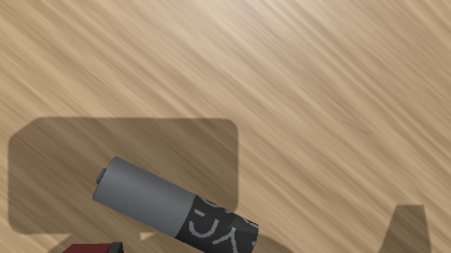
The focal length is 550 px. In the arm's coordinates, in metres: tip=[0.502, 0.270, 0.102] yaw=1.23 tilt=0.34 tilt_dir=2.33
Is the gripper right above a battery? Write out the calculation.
Battery: at (176, 211)
Spot straight below the gripper: (285, 167)
Gap right in the image ≈ -0.035 m
Gap up in the image ≈ -0.008 m
Image right, in the arm's axes = (cos(yaw), sin(yaw)) = (cos(1.23), sin(1.23)) = (0.334, 0.942)
Image up, in the arm's axes = (-sin(yaw), cos(yaw)) = (-0.942, 0.334)
Move = gap right * image right + gap up * image up = -0.035 * (0.334, 0.942) + (-0.008) * (-0.942, 0.334) = (-0.004, -0.036) m
New position = tip + move = (0.502, 0.270) + (-0.004, -0.036) = (0.498, 0.234) m
Distance to move = sqrt((-0.004)^2 + (-0.036)^2) = 0.036 m
Lined up (within 0.02 m)? 0.036 >= 0.02, so no
